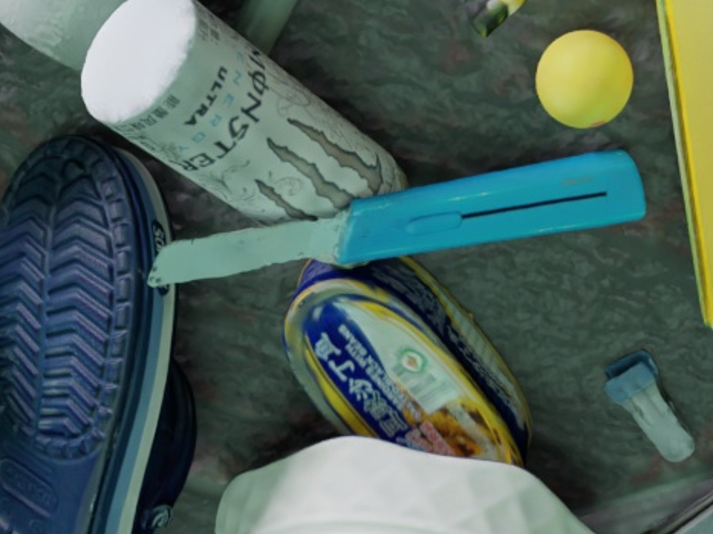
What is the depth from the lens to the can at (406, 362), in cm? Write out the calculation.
Edges: (290, 366), (508, 366)
Actual size parallel to the image plane ≈ 10.3 cm
Apparent size = 508 − 290 = 218 px
Focal length ≈ 1400 px
Distance = focal length × actual size ÷ apparent size = 1400 × 10.3 ÷ 218 = 66.1 cm
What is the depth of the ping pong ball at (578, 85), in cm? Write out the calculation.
Edges: (584, 29), (584, 129)
Actual size parallel to the image plane ≈ 4.2 cm
Apparent size = 129 − 29 = 100 px
Distance = focal length × actual size ÷ apparent size = 1400 × 4.2 ÷ 100 = 58.8 cm
